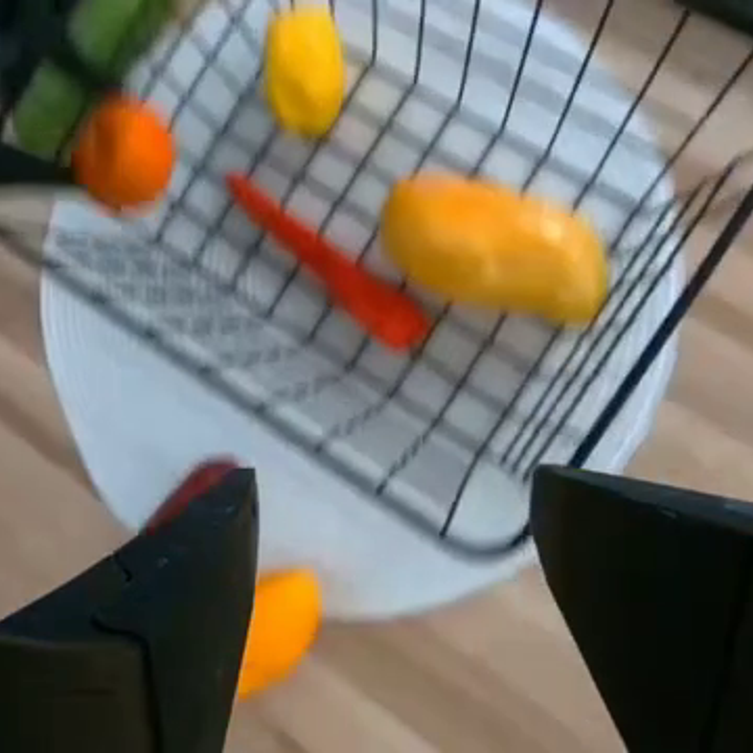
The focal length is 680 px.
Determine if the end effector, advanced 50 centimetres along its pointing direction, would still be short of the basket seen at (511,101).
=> no
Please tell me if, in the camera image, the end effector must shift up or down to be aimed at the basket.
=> up
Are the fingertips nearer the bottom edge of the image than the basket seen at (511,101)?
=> yes
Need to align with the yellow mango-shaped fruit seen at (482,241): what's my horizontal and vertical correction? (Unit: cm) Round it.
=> right by 6 centimetres, then up by 0 centimetres
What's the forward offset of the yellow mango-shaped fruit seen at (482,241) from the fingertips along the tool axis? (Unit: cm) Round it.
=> 23 centimetres
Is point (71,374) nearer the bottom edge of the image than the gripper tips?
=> no
